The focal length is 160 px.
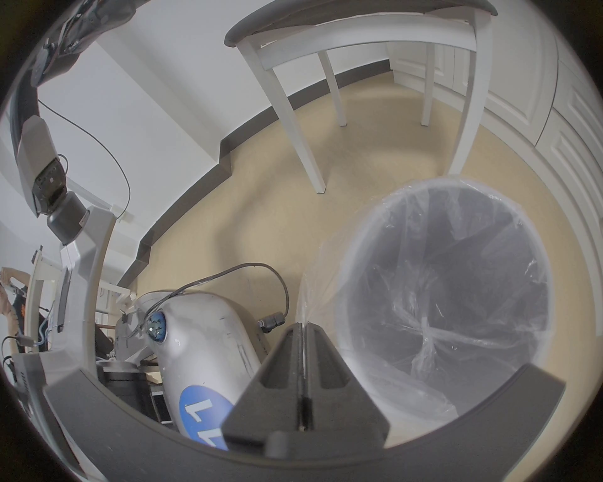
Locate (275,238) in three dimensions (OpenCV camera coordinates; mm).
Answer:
(-79, -11, 487)

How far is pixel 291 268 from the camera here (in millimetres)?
426

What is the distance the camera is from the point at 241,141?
839mm

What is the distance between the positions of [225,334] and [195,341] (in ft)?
0.12

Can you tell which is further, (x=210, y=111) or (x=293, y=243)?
(x=210, y=111)

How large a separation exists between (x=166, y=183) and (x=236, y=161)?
0.38 m

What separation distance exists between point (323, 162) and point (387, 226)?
0.48 meters

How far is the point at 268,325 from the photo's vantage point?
27.7 cm

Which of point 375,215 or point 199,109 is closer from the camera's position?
point 375,215

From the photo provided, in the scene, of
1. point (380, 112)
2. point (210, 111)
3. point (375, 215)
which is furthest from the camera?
point (210, 111)

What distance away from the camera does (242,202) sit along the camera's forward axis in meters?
0.62

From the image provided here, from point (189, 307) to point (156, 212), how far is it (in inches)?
36.17

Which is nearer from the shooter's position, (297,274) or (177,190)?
(297,274)

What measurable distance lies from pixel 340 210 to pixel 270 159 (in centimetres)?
43.7

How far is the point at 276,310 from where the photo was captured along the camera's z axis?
0.40 meters

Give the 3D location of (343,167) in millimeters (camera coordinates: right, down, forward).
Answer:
(133, -242, 493)

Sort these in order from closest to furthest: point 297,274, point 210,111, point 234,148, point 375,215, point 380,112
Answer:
point 375,215 → point 297,274 → point 380,112 → point 210,111 → point 234,148

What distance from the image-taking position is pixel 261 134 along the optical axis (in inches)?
31.92

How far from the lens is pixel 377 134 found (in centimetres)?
49.5

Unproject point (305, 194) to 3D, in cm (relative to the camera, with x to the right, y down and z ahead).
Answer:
(1.1, -15.2, 50.9)

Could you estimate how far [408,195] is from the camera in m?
0.12

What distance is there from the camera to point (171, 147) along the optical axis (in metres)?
0.53

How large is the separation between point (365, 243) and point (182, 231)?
932 mm
